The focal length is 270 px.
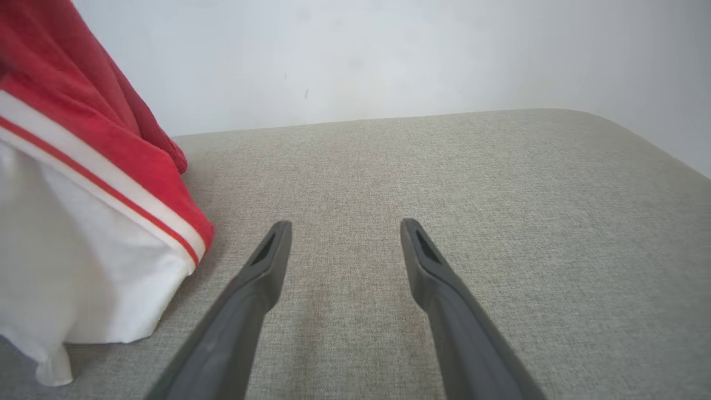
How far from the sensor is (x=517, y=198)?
0.206 meters

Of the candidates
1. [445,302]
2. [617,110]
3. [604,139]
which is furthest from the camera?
[617,110]

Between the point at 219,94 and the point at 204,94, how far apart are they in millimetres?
27

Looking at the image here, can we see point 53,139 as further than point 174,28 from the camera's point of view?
No

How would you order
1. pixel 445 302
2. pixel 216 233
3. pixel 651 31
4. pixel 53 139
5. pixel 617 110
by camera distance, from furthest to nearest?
pixel 617 110 → pixel 651 31 → pixel 216 233 → pixel 53 139 → pixel 445 302

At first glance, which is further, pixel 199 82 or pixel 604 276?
pixel 199 82

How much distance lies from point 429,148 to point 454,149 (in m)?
0.024

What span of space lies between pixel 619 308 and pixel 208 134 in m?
0.425

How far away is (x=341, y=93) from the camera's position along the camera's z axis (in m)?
0.493

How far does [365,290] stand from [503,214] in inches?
4.47

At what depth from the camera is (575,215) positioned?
0.189m

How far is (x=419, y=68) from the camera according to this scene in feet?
1.523

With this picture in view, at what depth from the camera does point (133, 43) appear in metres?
0.443

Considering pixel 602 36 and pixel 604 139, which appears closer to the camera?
pixel 604 139

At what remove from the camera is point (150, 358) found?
0.442ft

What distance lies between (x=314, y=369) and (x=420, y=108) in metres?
0.474

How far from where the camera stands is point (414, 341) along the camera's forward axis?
133 mm

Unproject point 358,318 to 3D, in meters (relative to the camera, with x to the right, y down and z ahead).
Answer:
(0.002, 0.063, 0.143)

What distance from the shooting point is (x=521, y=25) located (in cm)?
42.2

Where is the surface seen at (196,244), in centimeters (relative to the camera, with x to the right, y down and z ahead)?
(-8.9, 2.5, 15.2)

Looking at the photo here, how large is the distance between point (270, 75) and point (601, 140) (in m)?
0.478

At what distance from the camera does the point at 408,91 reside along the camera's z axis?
19.24 inches

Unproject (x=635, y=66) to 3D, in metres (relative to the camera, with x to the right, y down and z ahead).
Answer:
(0.489, -0.232, 0.448)
